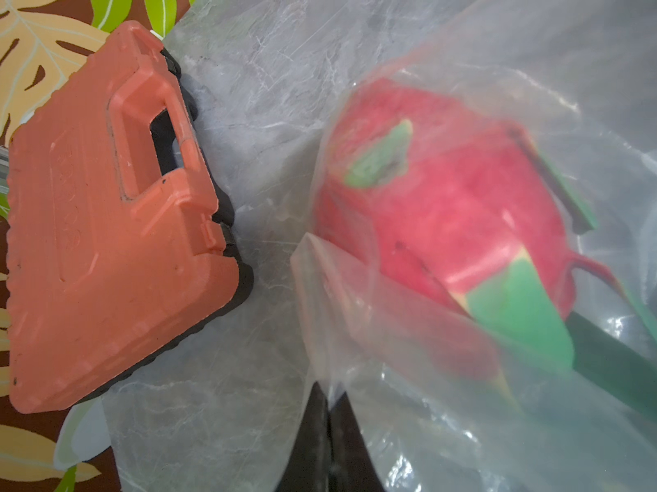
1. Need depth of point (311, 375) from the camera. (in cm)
Its depth is about 17.1 cm.
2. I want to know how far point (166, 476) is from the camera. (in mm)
It's about 204 mm away.
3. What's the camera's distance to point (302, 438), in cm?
Depth: 6.9 cm.
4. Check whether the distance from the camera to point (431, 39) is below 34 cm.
Yes.
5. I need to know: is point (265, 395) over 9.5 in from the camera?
No.
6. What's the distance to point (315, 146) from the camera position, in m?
Estimated at 0.217 m.
